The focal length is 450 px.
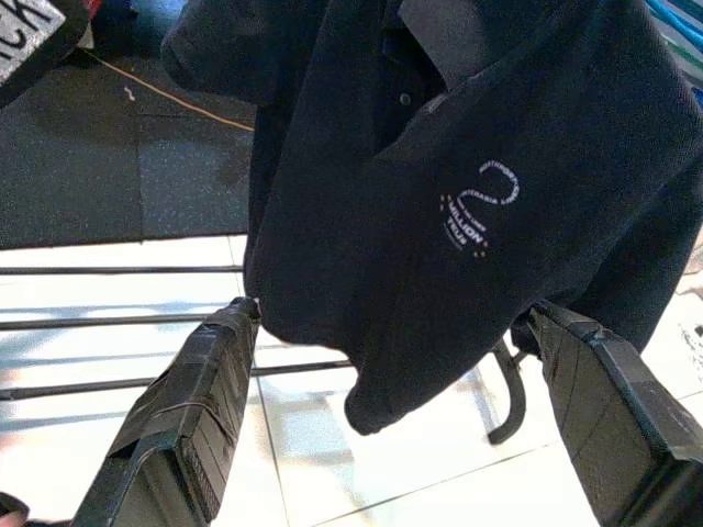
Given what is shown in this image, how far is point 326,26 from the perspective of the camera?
350 mm

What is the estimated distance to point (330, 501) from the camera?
0.718 m

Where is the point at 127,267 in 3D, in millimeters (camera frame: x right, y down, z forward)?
(-441, 23, 867)

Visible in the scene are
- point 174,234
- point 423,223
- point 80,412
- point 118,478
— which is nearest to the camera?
point 118,478

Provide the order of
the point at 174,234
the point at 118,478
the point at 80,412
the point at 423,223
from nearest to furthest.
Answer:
the point at 118,478 → the point at 423,223 → the point at 80,412 → the point at 174,234

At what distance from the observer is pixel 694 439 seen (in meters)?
0.063

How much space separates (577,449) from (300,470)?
73.6 cm

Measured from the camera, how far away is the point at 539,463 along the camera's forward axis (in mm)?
848

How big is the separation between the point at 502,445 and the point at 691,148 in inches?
29.68

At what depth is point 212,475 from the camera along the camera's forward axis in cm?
7.4

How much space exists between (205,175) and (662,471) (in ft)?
3.616

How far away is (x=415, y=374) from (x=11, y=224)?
84.3 cm

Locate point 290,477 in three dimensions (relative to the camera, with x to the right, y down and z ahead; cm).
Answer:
(-10.1, 36.5, 72.4)

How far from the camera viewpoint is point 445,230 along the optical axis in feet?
1.296

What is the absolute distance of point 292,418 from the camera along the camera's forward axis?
0.782 m

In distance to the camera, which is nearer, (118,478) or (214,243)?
(118,478)

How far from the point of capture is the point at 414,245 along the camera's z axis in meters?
0.426

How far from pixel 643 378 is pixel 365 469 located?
2.532 feet

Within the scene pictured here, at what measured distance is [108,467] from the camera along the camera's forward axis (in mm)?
62

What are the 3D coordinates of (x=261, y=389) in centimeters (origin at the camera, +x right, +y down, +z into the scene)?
(-16.3, 24.2, 79.8)

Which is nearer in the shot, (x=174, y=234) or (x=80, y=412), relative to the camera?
(x=80, y=412)

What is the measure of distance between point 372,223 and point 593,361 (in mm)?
371

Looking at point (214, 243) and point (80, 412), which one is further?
point (214, 243)
